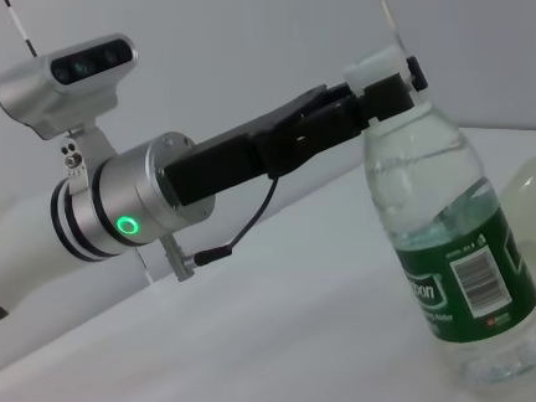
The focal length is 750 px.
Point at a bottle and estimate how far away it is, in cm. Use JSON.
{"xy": [433, 196], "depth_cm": 37.4}
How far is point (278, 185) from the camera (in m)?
0.918
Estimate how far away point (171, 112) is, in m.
0.862
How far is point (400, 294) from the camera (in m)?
0.537
